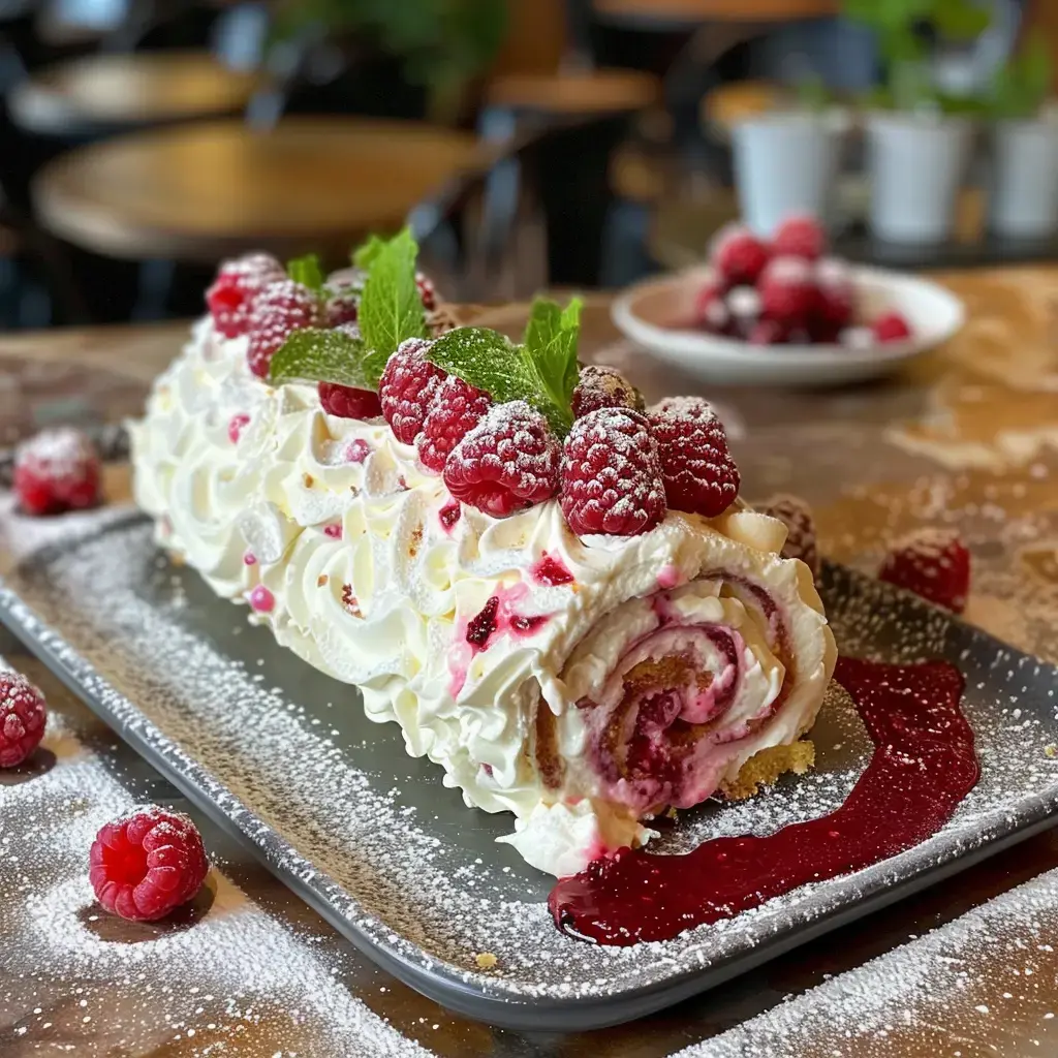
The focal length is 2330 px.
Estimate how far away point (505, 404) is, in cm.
61.2
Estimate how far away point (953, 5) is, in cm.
114.5
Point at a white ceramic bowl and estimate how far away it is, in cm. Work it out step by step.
Position in the image: (786, 363)
Endpoints: (624, 335), (961, 324)
Span in the image = sqrt((961 - 624)^2 + (335 - 324)^2) = 337 px
True span ≈ 13.2 cm
Distance from the camera = focal length * true span / span in the image = 2330 * 13.2 / 337 = 91.3 cm
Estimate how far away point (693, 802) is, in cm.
61.5
